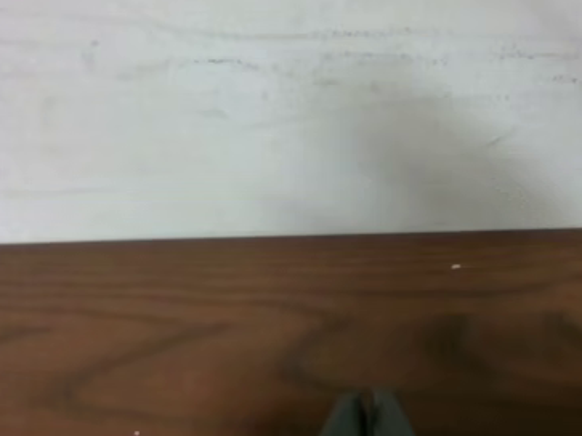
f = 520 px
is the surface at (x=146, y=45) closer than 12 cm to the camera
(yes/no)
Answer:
no
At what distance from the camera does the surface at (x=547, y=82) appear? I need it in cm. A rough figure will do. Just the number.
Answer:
26
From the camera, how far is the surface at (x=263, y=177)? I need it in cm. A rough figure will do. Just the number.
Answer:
32
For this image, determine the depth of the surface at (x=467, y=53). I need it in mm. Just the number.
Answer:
247
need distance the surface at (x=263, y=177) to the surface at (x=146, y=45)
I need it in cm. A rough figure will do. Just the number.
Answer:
10
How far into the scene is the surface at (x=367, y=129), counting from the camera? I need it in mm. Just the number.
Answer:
287
